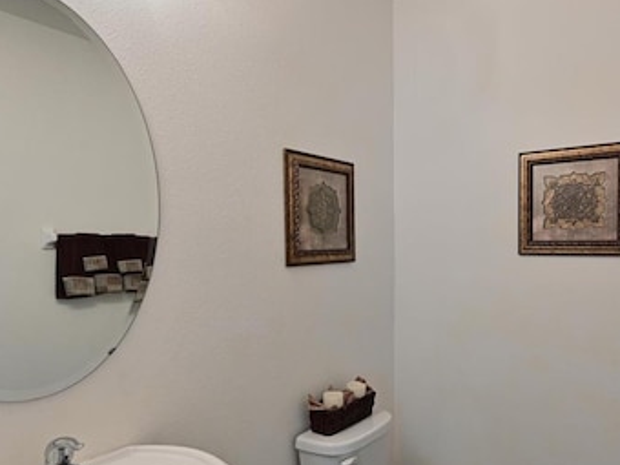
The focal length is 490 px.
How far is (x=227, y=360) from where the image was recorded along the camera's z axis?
153cm

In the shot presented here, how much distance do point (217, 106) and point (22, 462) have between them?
1.04m

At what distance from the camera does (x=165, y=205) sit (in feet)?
4.62

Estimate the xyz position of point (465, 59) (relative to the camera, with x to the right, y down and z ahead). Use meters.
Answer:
(0.67, -0.73, 2.04)

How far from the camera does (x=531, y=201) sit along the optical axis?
6.00ft

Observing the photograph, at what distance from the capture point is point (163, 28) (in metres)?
1.43

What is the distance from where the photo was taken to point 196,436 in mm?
1435

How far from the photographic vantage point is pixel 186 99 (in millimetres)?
1472

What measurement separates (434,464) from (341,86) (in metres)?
1.68

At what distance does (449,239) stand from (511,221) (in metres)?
0.28

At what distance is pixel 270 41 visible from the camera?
5.66 ft

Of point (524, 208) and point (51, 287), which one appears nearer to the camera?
point (51, 287)

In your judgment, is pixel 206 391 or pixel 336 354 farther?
pixel 336 354

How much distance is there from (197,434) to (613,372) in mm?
1447

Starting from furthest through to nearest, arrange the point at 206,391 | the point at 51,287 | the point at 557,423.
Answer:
1. the point at 557,423
2. the point at 206,391
3. the point at 51,287

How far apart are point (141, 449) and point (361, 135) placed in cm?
143

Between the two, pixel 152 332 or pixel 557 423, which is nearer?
pixel 152 332

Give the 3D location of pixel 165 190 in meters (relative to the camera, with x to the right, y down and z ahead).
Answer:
(-0.38, -0.11, 1.41)

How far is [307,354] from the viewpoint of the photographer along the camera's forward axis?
1795 mm

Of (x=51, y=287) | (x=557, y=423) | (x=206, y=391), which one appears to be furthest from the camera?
(x=557, y=423)

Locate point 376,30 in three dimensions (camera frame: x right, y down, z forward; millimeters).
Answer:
(310, -886, 2190)

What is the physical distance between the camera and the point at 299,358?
177 cm

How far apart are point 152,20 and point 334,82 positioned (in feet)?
2.49
